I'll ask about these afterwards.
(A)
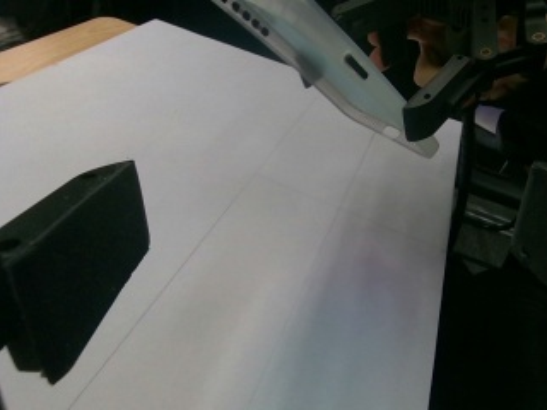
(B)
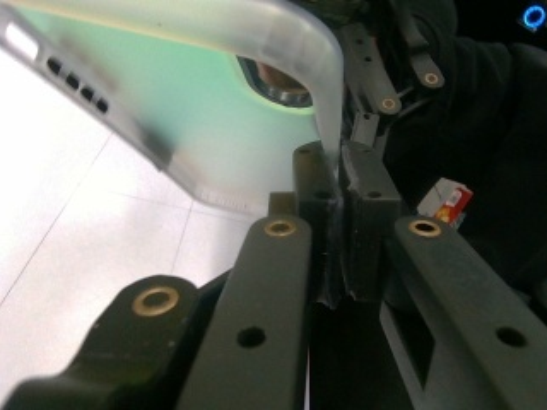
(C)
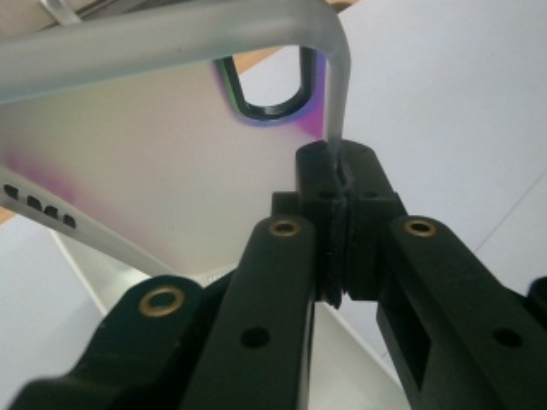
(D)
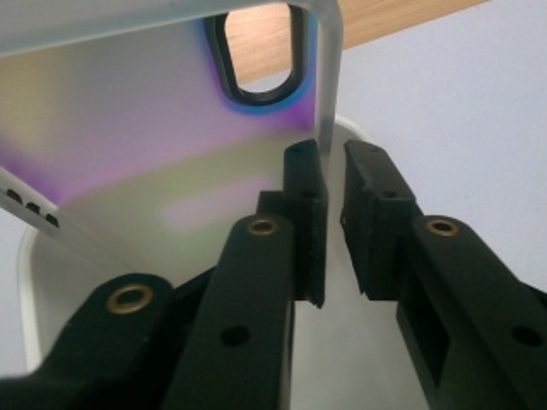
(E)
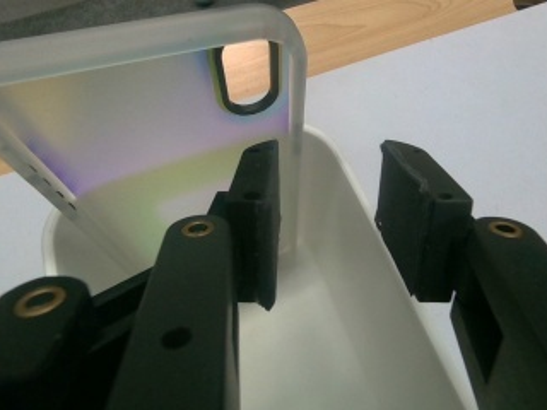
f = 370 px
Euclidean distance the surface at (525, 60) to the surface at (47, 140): 32 cm.
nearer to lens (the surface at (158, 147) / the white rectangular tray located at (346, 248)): The surface at (158, 147).
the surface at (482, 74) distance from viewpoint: 27 cm.
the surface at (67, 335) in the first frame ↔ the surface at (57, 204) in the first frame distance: 2 cm.
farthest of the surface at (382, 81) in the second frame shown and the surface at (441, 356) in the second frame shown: The surface at (382, 81) in the second frame shown.
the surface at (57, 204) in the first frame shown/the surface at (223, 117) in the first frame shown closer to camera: The surface at (57, 204) in the first frame shown.
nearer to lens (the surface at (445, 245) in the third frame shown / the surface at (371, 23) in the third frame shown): The surface at (445, 245) in the third frame shown.
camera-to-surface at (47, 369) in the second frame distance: 23 cm.
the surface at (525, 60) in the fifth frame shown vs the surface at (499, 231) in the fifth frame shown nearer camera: The surface at (499, 231) in the fifth frame shown.
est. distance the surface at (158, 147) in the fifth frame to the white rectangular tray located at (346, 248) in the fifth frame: 8 cm.
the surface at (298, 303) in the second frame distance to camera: 6 cm.
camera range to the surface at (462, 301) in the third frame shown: 6 cm.
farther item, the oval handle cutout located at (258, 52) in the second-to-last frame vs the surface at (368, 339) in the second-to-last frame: The oval handle cutout located at (258, 52) in the second-to-last frame.
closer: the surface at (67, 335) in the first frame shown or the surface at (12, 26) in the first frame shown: The surface at (67, 335) in the first frame shown.
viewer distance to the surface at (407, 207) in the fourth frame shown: 8 cm.
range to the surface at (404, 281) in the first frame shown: 31 cm.
